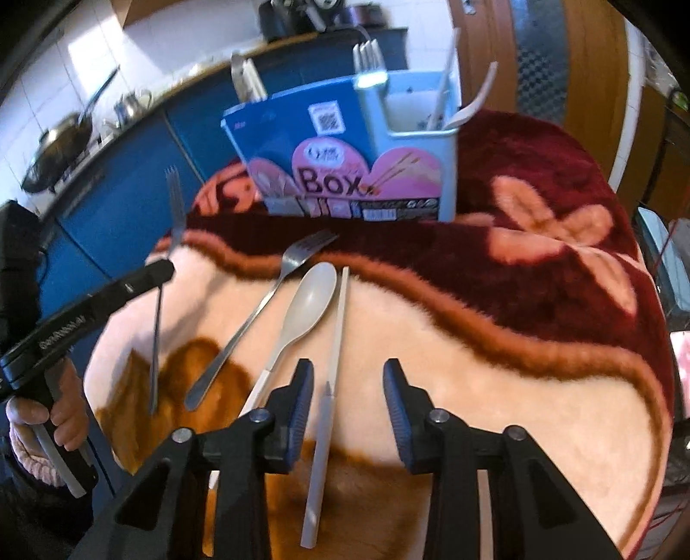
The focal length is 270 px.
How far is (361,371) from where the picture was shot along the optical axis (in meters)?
0.145

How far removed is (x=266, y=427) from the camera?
0.244 feet

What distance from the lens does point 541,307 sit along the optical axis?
0.134 meters

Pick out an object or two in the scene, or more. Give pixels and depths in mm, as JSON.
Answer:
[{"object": "lifted fork", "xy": [177, 213], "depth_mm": 161}, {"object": "box", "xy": [345, 160], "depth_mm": 167}, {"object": "smaller steel fork", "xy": [268, 297], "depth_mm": 190}, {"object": "grey spoon", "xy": [306, 302], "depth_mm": 172}, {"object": "grey chopstick", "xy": [326, 416], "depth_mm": 131}]

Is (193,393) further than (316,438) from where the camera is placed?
Yes

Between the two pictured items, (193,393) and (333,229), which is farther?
(333,229)

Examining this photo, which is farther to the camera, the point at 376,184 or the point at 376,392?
the point at 376,184

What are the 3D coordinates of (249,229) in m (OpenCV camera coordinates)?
(-0.098, -0.070, 0.248)

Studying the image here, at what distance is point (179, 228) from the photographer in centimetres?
16.8

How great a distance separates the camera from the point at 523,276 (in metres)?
0.149

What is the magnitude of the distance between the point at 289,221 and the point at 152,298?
0.178 meters

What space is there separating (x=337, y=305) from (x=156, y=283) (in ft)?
0.428

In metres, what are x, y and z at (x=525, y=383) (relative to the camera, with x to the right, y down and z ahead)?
(0.098, 0.046, 0.115)

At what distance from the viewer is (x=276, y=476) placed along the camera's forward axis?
120 mm

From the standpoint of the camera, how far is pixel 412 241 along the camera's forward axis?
0.189m

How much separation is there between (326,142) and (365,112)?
37 millimetres

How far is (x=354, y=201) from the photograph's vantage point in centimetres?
20.0

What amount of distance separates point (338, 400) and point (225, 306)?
0.122m
